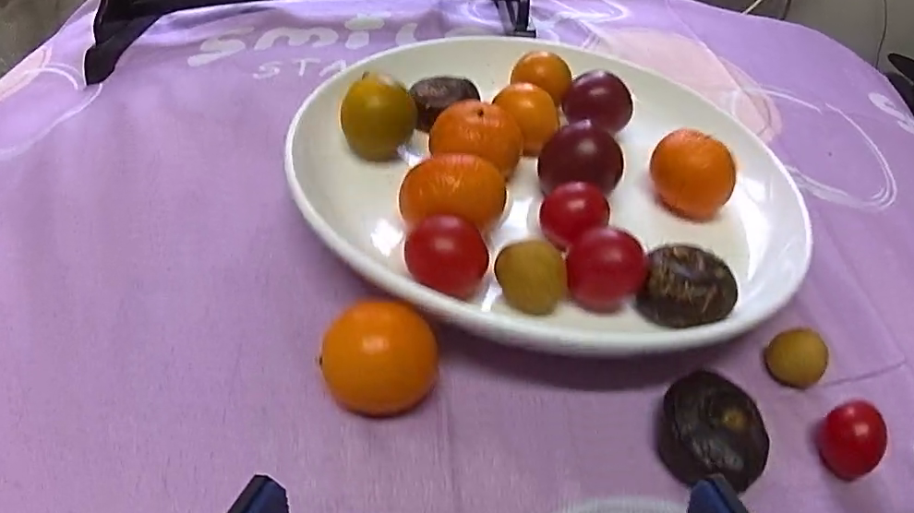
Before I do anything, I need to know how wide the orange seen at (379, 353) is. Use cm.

Looks like 3.8cm.

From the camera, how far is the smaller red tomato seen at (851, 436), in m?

Approximately 0.183m.

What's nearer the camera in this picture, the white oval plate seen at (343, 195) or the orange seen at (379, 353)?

the orange

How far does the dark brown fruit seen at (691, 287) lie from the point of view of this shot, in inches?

Looks like 8.0in.

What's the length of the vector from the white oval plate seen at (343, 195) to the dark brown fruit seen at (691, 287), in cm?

Around 15.5cm, point to point.

